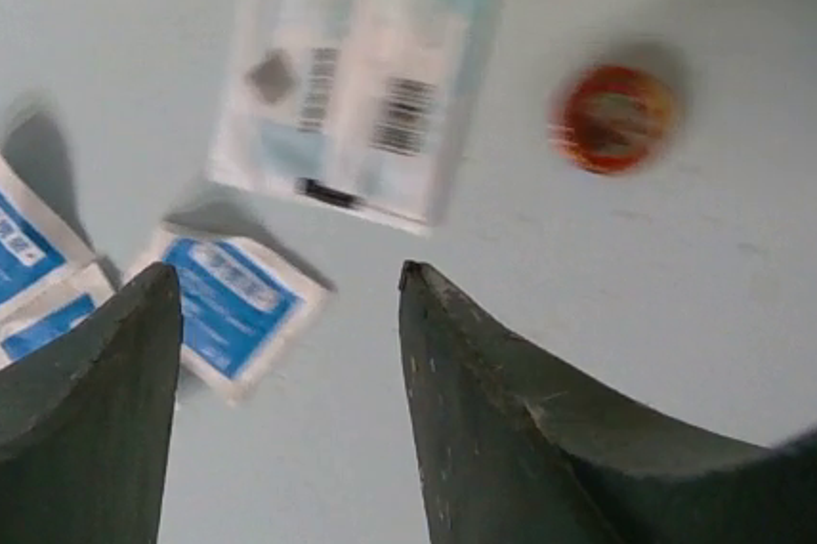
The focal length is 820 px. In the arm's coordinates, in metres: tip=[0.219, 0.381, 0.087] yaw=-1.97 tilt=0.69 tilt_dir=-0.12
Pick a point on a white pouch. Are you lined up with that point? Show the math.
White pouch: pixel (252, 300)
Spot straight below the gripper: (350, 189)
Error right in the picture ≈ -0.028 m
Error up in the picture ≈ -0.035 m
Picture right, in the arm's axes = (cos(yaw), sin(yaw)) = (cos(-1.97), sin(-1.97)) = (-0.389, -0.921)
Picture up, in the arm's axes = (-sin(yaw), cos(yaw)) = (0.921, -0.389)
Move = error right × picture right + error up × picture up = -0.028 × (-0.389, -0.921) + (-0.035) × (0.921, -0.389) = (-0.021, 0.039) m
Goal = tip + move = (0.219, 0.381) + (-0.021, 0.039) = (0.198, 0.420) m
Distance to move = √((-0.021)² + 0.039²) = 0.044 m
Lined up (within 0.02 m)? 0.044 ≥ 0.02, so no
